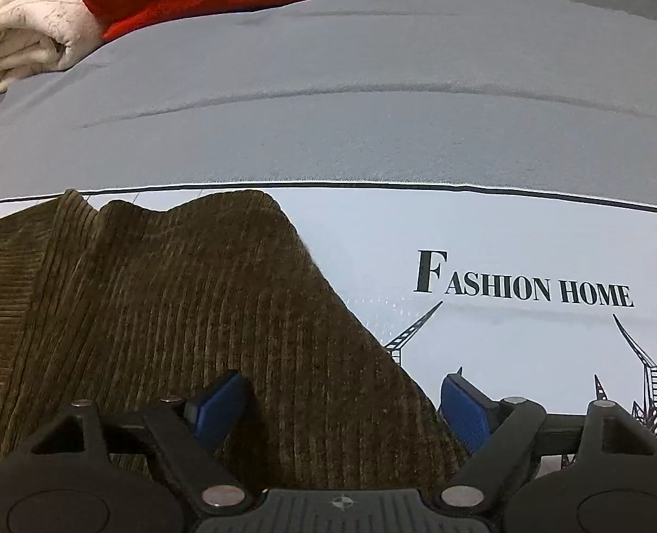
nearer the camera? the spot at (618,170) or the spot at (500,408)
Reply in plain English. Comparing the spot at (618,170) with the spot at (500,408), the nearer to the camera is the spot at (500,408).
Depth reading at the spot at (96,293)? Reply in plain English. In this image, the depth of the spot at (96,293) is roughly 18.5 cm.
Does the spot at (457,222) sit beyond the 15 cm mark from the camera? yes
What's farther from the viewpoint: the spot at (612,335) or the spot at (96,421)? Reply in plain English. Of the two, the spot at (612,335) and the spot at (96,421), the farther is the spot at (612,335).
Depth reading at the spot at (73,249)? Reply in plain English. From the viewpoint of this photo, the spot at (73,249) is 20.5 cm away.
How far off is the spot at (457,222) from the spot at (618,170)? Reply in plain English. The spot at (457,222) lies at a distance from the spot at (618,170) of about 14.4 cm.
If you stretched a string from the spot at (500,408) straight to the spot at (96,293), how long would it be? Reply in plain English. The distance from the spot at (500,408) to the spot at (96,293) is 19.0 cm.
